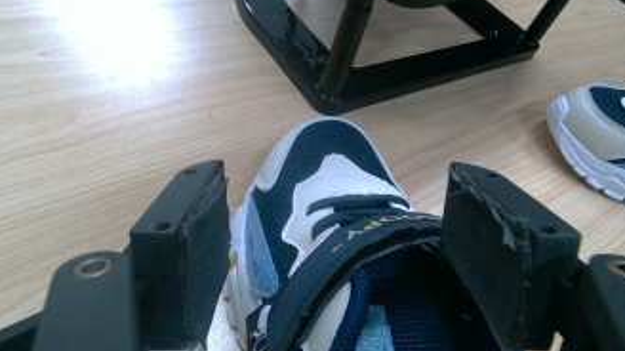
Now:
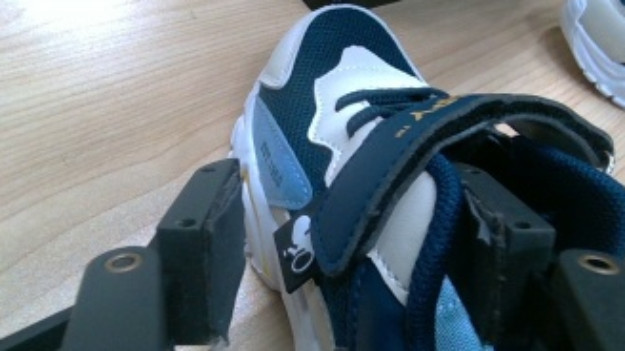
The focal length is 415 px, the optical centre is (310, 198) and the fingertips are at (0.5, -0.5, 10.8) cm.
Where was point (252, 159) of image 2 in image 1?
[241, 248]
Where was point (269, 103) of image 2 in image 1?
[258, 204]
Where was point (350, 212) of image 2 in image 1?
[292, 309]
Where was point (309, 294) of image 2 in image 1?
out of view
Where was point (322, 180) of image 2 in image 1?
[287, 275]
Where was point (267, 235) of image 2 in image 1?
[245, 316]
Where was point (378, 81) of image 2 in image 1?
[349, 186]
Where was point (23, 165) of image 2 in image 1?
[61, 244]
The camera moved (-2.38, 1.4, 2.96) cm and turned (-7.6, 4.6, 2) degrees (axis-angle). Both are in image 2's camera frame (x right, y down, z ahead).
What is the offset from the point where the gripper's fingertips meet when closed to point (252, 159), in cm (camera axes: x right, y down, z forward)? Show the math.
Same point in image 1: (241, 248)
Lens distortion: small
Without the rotation = (241, 248) rotated by (7.6, -4.6, -2) degrees = (208, 196)
Parallax in x = 208 - 252 = -44 px
Pixels from centre = 208 - 310 = -102 px
Depth = (focal length * move right - pixels from centre * move ahead) / parallax = (415 * (-2.38) - (-102) * 2.96) / (-44) = (-987.7 - (-301.92)) / (-44) = -685.78 / (-44) = 15.6 cm
Right of the camera = (x - centre x) * depth / focal length = (252 - 310) * 15.6 / 415 = -2.2 cm
Down from the camera = (y - centre y) * depth / focal length = (159 - 198) * 15.6 / 415 = -1.5 cm
Offset = (right, down, depth) - fingertips = (-2.2, -1.5, 15.6) - (0.5, -0.5, 10.8) = (-2.7, -1.0, 4.8) cm
Would closing now pinch that exact spot? no
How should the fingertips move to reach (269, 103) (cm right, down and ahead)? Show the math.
Same point in image 1: (258, 204)
Lens distortion: small
Without the rotation = (258, 204) rotated by (7.6, -4.6, -2) degrees = (223, 151)
Parallax in y = 151 - 103 = 48 px
Pixels from centre = 151 - 198 = -47 px
Depth = (focal length * move down - pixels from centre * move ahead) / parallax = (415 * 1.4 - (-47) * 2.96) / 48 = (581 - (-139.12)) / 48 = 720.12 / 48 = 15.0 cm
Right of the camera = (x - centre x) * depth / focal length = (269 - 310) * 15.0 / 415 = -1.5 cm
Down from the camera = (y - centre y) * depth / focal length = (103 - 198) * 15.0 / 415 = -3.4 cm
Offset = (right, down, depth) - fingertips = (-1.5, -3.4, 15.0) - (0.5, -0.5, 10.8) = (-2.0, -2.9, 4.2) cm
Would closing now pinch that exact spot? no
